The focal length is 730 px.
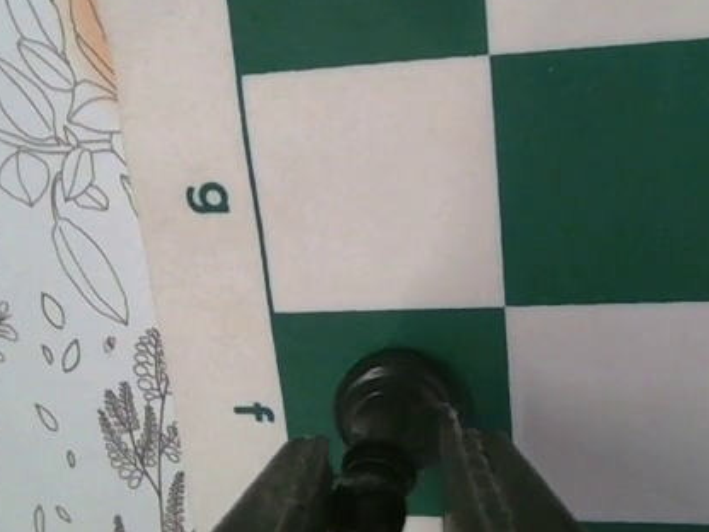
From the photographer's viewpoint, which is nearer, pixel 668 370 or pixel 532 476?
pixel 532 476

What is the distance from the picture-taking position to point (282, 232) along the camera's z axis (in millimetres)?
114

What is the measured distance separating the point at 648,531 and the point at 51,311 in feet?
0.346

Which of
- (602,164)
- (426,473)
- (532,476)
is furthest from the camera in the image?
(426,473)

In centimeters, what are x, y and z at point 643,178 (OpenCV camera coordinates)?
(4.0, -1.2, 10.0)

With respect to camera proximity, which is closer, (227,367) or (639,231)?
(639,231)

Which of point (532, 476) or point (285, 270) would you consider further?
point (285, 270)

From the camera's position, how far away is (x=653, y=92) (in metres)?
0.096

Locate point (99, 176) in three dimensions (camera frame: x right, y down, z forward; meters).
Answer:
(-0.041, -0.015, 0.119)

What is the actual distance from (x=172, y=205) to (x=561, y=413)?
69mm

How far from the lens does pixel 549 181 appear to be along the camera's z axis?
0.337 ft

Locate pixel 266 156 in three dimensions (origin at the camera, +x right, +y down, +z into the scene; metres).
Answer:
(-0.013, -0.017, 0.110)

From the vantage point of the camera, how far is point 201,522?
0.444 ft

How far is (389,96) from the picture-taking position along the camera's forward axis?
10.4 cm

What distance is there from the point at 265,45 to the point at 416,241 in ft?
0.119

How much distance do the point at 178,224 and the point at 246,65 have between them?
28mm

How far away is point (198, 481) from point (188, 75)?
7.0 centimetres

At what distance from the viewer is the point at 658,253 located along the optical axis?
10.3 centimetres

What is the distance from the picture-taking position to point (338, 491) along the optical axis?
9.5 cm

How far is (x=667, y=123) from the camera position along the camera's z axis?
3.81 inches

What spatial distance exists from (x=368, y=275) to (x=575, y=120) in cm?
3.8

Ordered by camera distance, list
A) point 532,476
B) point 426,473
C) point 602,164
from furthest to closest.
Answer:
point 426,473 > point 602,164 > point 532,476

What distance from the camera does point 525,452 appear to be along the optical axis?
0.382 ft
